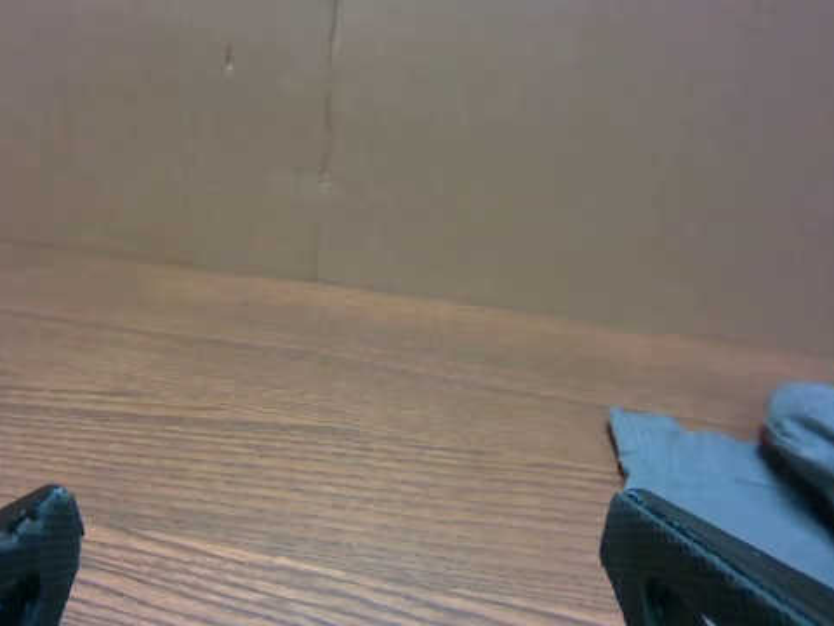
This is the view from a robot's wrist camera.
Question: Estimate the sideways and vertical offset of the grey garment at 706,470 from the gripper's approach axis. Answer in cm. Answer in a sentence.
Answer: Aligning the claw with the grey garment at 706,470 in gripper coordinates takes 25 cm to the right and 19 cm down.

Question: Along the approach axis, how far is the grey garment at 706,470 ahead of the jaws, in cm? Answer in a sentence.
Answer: The approach depth from the fingertips to the grey garment at 706,470 is about 24 cm.

